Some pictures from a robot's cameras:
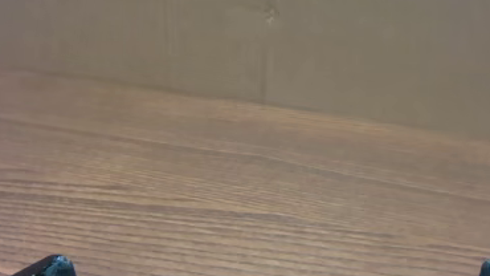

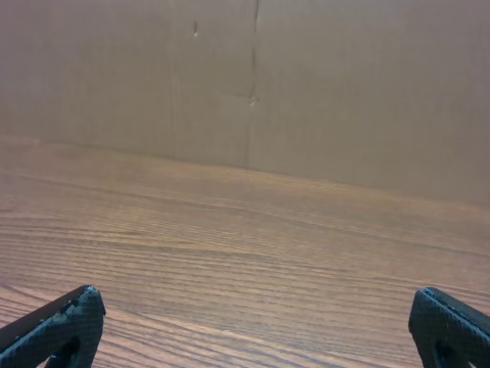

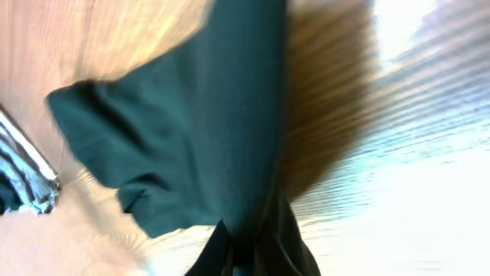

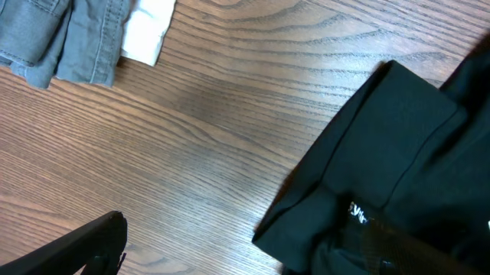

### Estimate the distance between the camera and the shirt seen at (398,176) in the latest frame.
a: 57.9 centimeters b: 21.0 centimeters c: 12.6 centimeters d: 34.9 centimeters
b

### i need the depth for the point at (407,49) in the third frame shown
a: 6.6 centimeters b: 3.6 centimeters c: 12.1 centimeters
c

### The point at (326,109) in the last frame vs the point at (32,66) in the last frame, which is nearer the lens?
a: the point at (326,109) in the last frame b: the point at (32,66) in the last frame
b

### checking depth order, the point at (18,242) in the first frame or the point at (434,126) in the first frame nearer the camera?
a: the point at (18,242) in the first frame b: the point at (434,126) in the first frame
a

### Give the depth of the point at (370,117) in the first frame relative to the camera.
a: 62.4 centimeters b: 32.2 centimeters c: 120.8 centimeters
a

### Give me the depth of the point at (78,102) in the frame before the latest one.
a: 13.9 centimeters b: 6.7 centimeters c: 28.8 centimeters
c

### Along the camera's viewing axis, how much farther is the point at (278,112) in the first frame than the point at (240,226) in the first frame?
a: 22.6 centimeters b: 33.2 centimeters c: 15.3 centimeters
a

